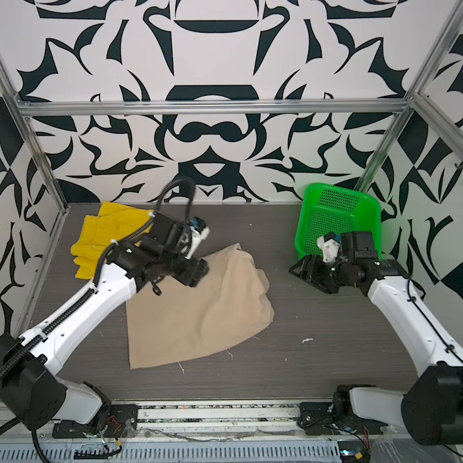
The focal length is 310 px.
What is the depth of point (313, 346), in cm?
88.2
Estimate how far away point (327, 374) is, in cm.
82.9
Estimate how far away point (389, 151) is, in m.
1.07
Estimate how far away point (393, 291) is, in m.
0.54
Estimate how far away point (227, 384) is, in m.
0.81
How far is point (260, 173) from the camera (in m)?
1.19
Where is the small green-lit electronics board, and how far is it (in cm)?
(355, 455), 71.5 cm
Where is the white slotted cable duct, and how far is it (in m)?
(233, 449), 0.721 m
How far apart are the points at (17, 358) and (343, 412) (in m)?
0.67
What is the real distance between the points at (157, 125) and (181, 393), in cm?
82.3
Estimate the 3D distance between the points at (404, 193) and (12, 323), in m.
1.31
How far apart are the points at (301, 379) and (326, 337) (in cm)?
14.5
